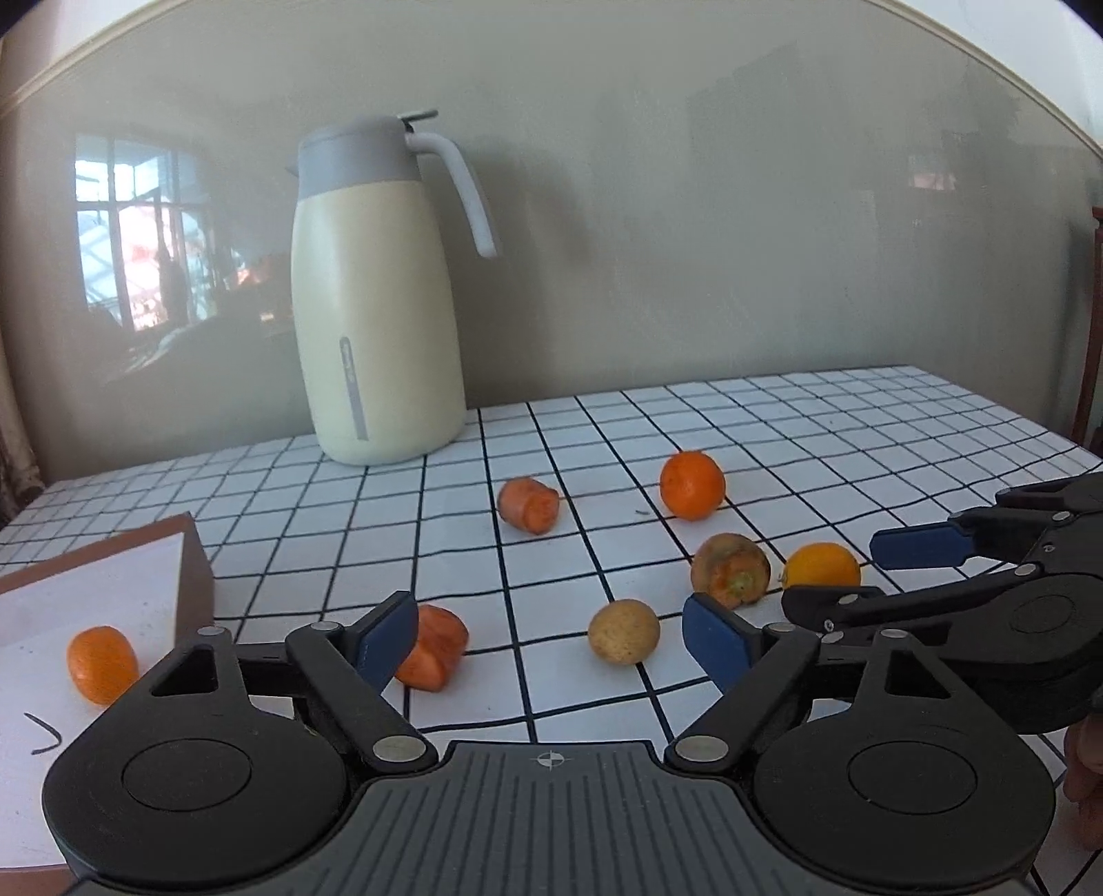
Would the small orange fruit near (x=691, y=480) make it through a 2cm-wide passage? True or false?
false

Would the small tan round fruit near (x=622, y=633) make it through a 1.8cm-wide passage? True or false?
false

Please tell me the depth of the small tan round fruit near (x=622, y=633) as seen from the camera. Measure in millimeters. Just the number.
192

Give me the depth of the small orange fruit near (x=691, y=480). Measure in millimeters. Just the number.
280

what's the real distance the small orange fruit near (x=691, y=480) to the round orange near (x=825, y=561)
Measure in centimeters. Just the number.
9.6

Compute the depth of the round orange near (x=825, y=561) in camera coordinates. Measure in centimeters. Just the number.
20.1

